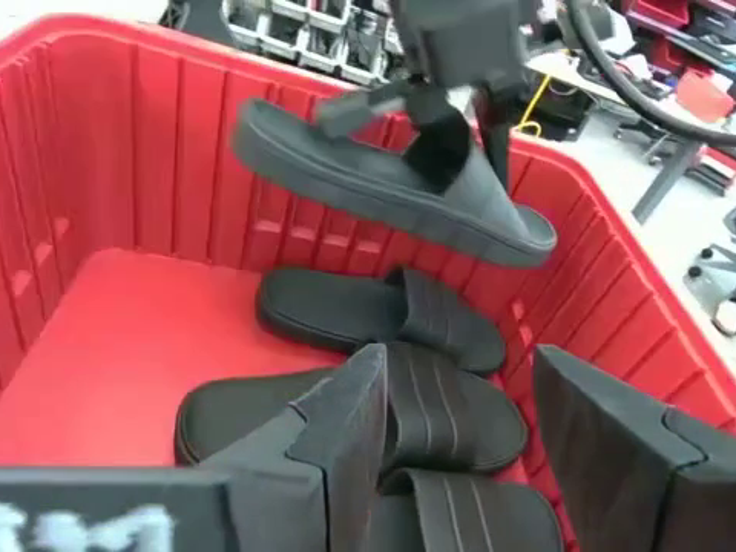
Checking: how far is the surface at (264, 433) from the surface at (580, 308)? Give it in centimeters.
In the real scene, the surface at (264, 433) and the surface at (580, 308) are separated by 35.3 centimetres, point to point.

Of the surface at (264, 433) and the surface at (578, 328), which has the smaller depth?
Of the surface at (578, 328) and the surface at (264, 433), the one nearer the lens is the surface at (264, 433).

How far away does the surface at (376, 236) sit from the point where this was shot? Give it in centimeters.
Measured from the camera, the surface at (376, 236) is 47.0 centimetres away.

At what distance from the camera does the surface at (580, 308) appear? Give it in centimeters.
The z-distance from the camera to the surface at (580, 308) is 37.2 centimetres.

Looking at this photo, is the surface at (92, 115) or the surface at (722, 307) farther from where the picture was taken?
Seen from the camera, of the surface at (92, 115) and the surface at (722, 307) the further one is the surface at (722, 307).

Give me the depth of the surface at (451, 230). Give it in centimeters.
The depth of the surface at (451, 230) is 30.5 centimetres.

What's the length of the vector from the surface at (451, 230) to the surface at (376, 236)? Give it in centimeters.
The real-world distance between the surface at (451, 230) and the surface at (376, 236) is approximately 17.1 centimetres.

